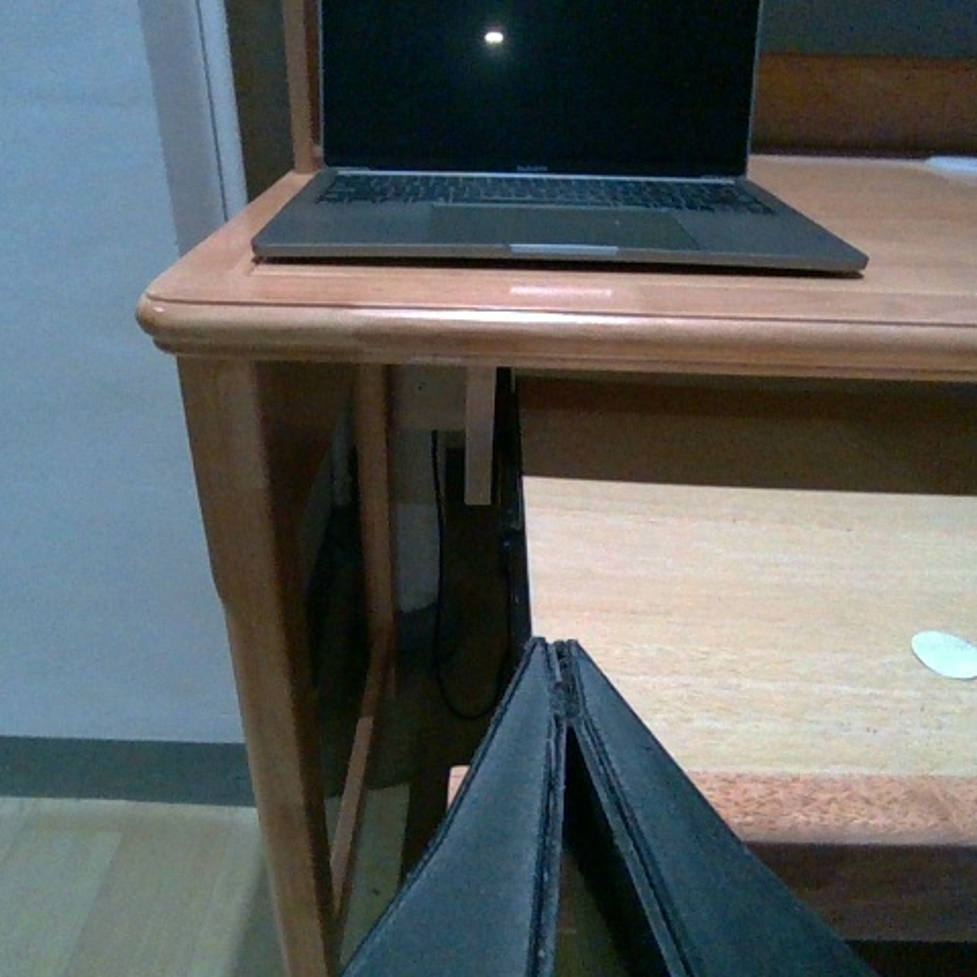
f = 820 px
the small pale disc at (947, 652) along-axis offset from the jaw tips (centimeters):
14.2
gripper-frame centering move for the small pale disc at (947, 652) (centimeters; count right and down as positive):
(15.7, 11.9)
